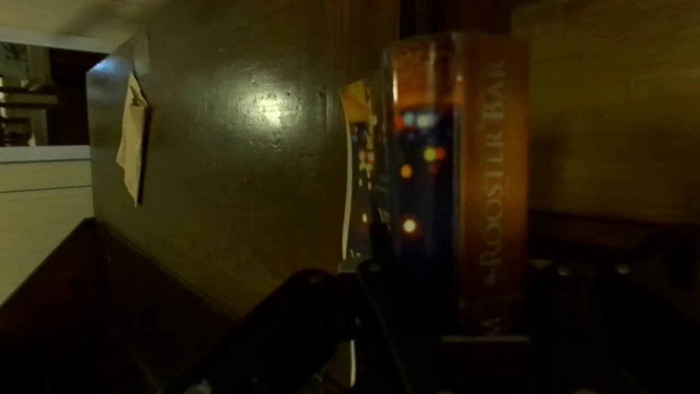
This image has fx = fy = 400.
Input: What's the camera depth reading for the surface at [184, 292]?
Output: about 51.5 centimeters
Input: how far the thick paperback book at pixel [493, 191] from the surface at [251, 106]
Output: about 27.0 centimeters
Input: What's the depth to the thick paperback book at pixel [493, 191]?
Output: about 11.0 centimeters
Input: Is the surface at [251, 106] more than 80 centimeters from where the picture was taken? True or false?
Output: false
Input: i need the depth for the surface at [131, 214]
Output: about 68.8 centimeters
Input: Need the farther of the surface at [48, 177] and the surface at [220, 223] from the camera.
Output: the surface at [48, 177]
